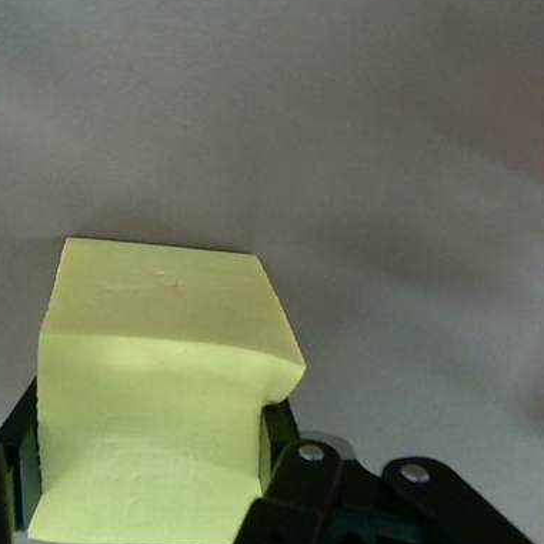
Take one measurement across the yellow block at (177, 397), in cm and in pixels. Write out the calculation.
Real size ≈ 5.3 cm
Edge pixels: (37, 388), (270, 403)
Size in the image = sqrt((270 - 37)^2 + (403 - 388)^2) = 233 px
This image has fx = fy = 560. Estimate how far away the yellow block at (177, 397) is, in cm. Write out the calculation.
Distance = focal length * real size / size in the image = 560 * 5.3 / 233 = 12.7 cm
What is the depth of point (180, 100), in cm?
17.0
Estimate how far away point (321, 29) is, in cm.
16.9
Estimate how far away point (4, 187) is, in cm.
17.0
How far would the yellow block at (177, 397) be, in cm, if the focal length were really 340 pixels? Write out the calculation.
Distance = focal length * real size / size in the image = 340 * 5.3 / 233 = 7.7 cm
